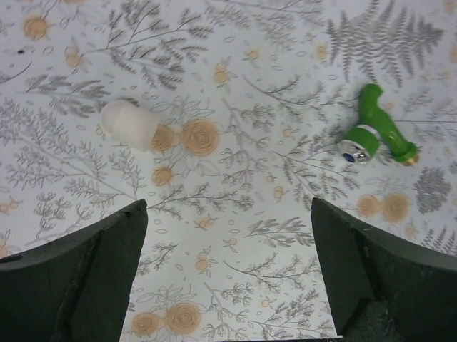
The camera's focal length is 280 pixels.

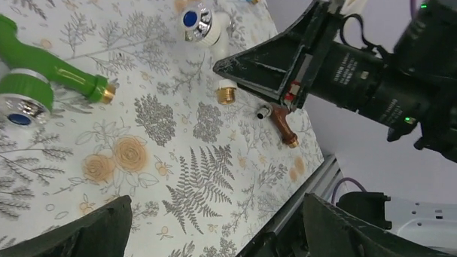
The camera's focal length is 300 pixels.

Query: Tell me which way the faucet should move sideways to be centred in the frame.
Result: Right.
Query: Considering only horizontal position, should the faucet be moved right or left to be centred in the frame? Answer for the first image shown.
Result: Left.
